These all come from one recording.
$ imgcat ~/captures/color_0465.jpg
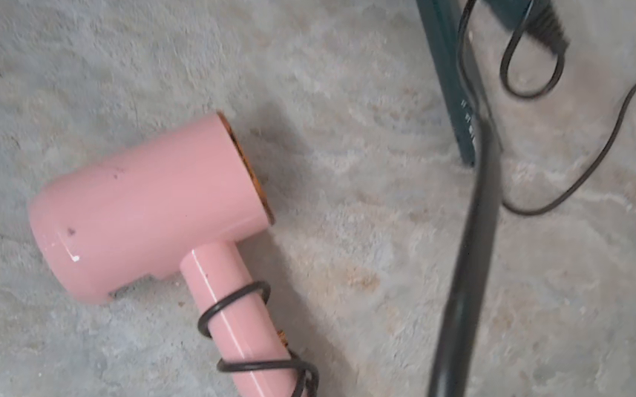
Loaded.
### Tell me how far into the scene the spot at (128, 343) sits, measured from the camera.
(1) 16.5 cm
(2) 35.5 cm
(2) 35.5 cm

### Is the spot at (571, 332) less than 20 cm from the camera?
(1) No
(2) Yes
(1) No

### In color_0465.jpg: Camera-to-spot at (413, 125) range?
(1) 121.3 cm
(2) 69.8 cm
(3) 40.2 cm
(3) 40.2 cm

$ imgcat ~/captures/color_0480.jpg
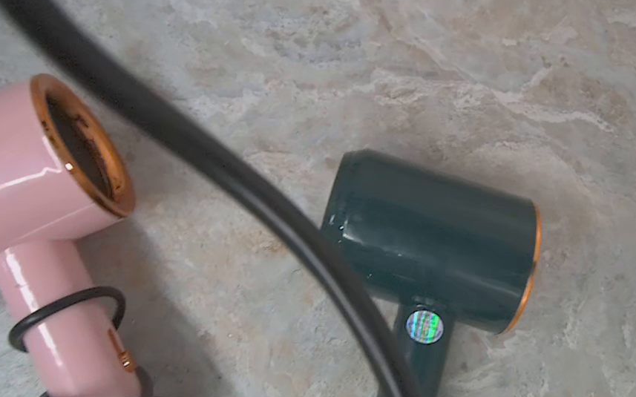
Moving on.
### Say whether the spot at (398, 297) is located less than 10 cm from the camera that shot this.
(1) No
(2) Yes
(1) No

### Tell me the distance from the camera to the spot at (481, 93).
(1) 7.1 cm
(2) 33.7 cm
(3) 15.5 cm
(2) 33.7 cm

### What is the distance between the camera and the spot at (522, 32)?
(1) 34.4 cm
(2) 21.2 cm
(1) 34.4 cm

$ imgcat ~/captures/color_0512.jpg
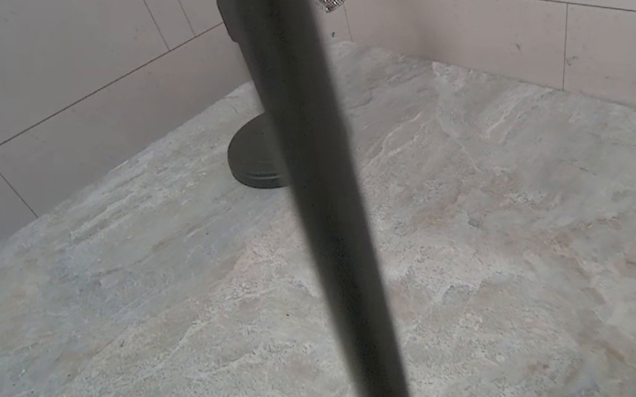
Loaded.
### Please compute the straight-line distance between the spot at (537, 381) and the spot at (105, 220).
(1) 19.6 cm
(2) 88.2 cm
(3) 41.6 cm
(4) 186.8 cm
(3) 41.6 cm

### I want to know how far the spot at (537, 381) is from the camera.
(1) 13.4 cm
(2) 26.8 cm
(2) 26.8 cm

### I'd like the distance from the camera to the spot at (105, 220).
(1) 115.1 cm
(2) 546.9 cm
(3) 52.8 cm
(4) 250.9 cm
(3) 52.8 cm

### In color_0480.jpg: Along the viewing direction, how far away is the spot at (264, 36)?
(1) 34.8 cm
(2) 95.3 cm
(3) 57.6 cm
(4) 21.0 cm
(1) 34.8 cm

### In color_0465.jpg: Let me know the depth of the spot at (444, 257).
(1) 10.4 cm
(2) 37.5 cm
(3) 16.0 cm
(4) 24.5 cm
(2) 37.5 cm

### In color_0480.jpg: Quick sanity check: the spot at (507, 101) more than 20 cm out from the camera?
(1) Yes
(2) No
(1) Yes

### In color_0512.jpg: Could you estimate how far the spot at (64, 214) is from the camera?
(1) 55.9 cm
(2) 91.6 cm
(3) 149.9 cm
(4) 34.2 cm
(1) 55.9 cm

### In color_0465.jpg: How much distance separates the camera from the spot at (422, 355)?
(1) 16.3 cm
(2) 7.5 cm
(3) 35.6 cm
(3) 35.6 cm

